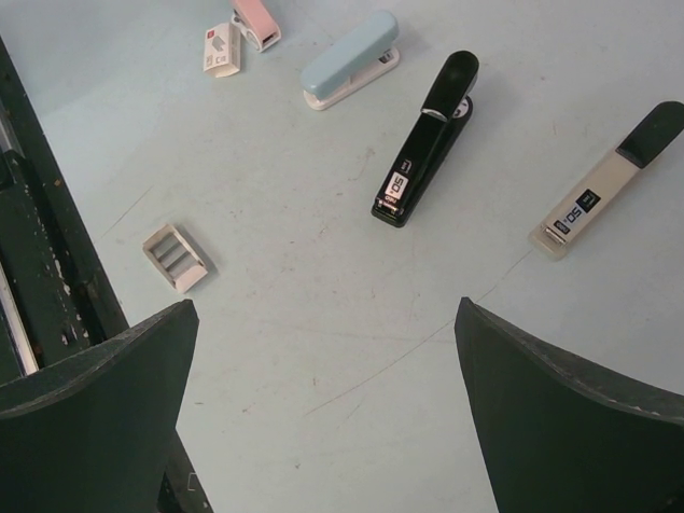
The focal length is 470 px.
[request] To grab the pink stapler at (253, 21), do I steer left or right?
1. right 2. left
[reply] 2. left
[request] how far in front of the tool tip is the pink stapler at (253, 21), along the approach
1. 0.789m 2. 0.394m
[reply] 2. 0.394m
